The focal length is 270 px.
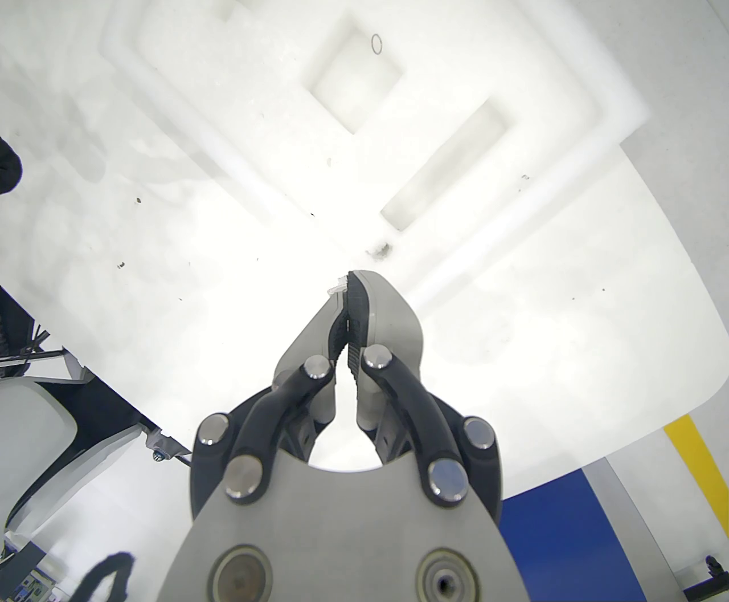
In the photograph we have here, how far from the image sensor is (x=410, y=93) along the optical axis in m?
0.162

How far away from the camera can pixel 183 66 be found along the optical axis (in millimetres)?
175

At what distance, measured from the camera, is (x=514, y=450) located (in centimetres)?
28.9

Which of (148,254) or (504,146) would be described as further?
(148,254)

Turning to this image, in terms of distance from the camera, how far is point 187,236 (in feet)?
0.870

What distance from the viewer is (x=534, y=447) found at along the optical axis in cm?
28.3

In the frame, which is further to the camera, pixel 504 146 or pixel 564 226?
pixel 564 226

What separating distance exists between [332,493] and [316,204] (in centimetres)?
17.6

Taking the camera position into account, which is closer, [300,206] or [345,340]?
[345,340]

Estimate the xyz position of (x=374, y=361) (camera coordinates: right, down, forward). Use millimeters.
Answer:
(6, 22, 86)

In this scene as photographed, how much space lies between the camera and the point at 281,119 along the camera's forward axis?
0.180 m

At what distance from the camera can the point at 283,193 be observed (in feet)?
0.644

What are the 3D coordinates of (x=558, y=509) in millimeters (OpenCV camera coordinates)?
(265, 284, 322)

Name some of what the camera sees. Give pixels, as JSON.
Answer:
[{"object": "key", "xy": [339, 284]}]

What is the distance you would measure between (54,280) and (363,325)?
44.7 centimetres

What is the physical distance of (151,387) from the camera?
0.367 meters

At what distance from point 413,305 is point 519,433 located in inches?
8.13

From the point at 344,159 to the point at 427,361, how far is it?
19.6cm
